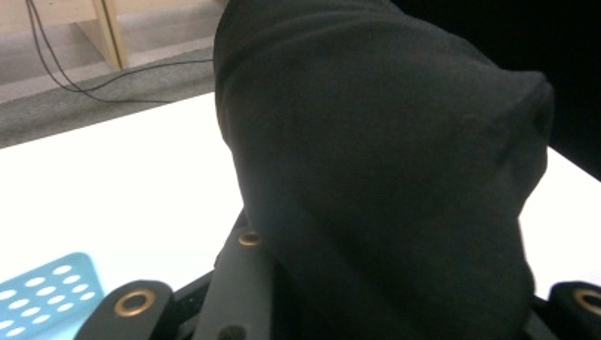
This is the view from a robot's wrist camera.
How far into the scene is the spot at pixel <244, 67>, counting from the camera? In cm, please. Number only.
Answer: 8.2
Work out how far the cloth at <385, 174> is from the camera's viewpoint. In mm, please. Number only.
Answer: 61
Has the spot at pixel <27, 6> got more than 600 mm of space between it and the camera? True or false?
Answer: true
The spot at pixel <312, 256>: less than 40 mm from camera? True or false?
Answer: false
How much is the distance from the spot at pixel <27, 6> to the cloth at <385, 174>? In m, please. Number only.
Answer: 1.421
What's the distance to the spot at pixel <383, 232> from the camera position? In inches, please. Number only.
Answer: 2.4
